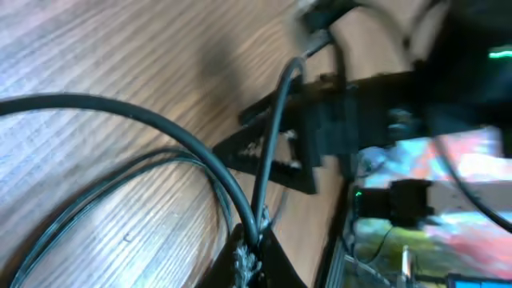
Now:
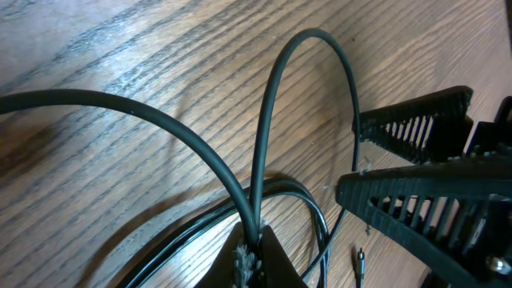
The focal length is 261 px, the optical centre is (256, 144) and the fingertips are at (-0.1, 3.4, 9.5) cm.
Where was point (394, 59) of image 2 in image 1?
[252, 43]
